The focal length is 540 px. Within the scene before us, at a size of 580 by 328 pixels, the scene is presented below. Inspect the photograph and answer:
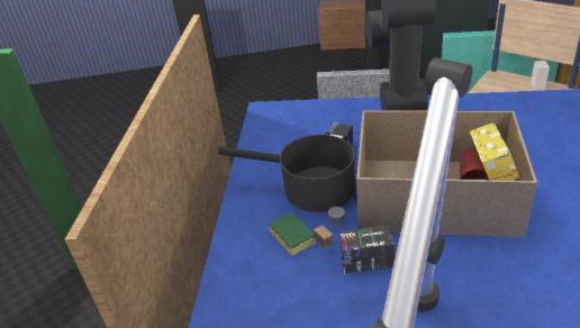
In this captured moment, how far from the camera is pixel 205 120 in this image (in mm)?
1786

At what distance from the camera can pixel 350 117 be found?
1784mm

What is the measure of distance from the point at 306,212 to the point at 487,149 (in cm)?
48.3

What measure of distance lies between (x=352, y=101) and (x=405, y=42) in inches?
19.02

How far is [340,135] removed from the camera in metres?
1.583

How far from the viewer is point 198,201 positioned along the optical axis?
1.687 meters

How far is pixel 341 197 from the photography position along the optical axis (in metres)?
1.421

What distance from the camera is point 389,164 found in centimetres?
155.8

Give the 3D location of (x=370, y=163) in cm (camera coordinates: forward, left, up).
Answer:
(157.1, -23.5, 0.2)

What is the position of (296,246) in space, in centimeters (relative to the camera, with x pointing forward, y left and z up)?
(130.8, -1.6, -19.9)

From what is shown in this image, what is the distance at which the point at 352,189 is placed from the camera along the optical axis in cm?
145.5

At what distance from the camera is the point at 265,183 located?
1.549 metres

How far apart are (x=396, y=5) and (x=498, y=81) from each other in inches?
62.17

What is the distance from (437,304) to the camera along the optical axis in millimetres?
1159

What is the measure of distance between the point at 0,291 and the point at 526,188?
2333 millimetres

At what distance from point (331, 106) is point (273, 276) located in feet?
2.510

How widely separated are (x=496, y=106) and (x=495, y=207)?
61.9 centimetres

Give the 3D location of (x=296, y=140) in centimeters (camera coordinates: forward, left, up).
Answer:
(150.8, -1.8, 6.5)
